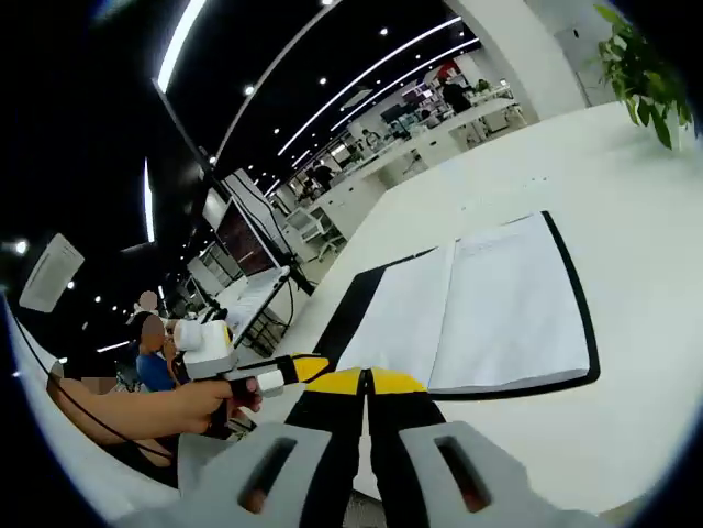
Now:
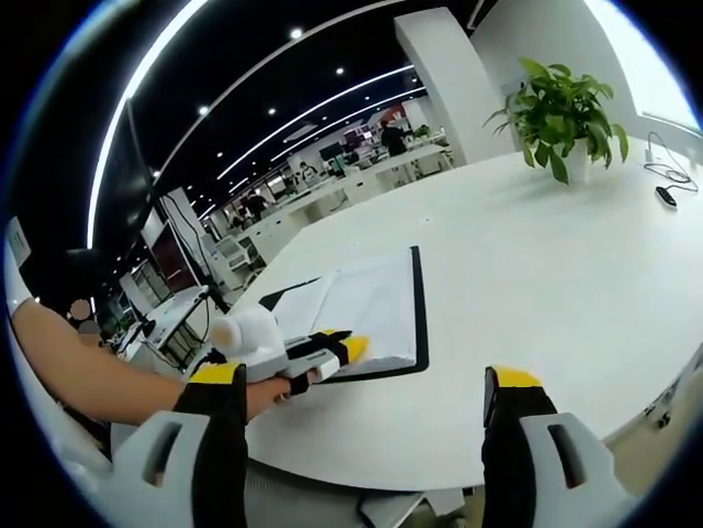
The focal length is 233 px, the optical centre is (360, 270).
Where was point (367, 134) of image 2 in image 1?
[427, 93]
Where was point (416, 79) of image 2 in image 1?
[465, 32]
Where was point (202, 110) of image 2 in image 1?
[248, 90]
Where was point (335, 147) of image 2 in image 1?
[396, 109]
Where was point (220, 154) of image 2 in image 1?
[277, 130]
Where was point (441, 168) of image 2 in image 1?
[508, 124]
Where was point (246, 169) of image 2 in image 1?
[307, 142]
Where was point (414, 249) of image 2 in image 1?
[545, 214]
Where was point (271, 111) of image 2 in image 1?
[322, 81]
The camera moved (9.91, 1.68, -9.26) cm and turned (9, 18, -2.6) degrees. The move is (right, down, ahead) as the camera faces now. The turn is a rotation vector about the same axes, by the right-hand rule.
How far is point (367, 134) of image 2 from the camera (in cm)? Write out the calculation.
Same point in image 1: (427, 93)
Lens distortion: too large to triangulate
Estimated depth ≈ 461.9 cm
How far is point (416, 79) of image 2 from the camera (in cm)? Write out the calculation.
Same point in image 1: (465, 32)
Lens distortion: too large to triangulate
Estimated depth ≈ 462.7 cm
